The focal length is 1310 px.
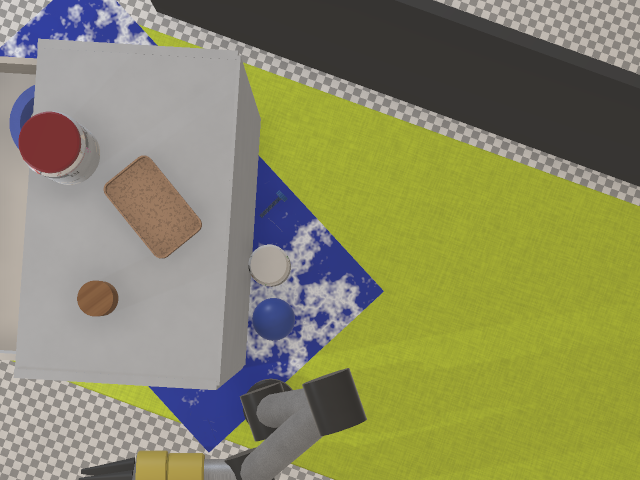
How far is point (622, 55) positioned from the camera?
9.229ft

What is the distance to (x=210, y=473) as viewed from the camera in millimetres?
1948

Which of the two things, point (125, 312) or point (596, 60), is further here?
point (596, 60)

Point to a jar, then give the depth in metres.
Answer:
(59,148), 1.418 metres

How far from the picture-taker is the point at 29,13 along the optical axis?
281.7 centimetres

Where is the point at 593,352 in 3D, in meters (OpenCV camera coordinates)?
(0.431, 0.177, 2.065)

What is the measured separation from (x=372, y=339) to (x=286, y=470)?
0.793 m

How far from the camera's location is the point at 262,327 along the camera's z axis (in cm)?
200.6

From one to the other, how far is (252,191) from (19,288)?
45.1 cm

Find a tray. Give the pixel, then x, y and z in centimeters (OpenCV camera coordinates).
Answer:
(152, 207), at (-19.7, -3.8, 153.8)

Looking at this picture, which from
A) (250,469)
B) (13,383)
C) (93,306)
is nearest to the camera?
(93,306)

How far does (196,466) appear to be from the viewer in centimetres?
194.2

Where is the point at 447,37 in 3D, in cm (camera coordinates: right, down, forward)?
(20.4, -32.4, 209.4)

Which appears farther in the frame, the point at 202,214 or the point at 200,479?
the point at 200,479

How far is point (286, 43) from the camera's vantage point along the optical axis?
8.661 feet

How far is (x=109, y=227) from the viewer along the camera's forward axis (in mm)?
1540

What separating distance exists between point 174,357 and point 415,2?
0.738 meters

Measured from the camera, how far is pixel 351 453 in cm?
205.7

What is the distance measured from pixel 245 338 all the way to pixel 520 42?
0.616 meters
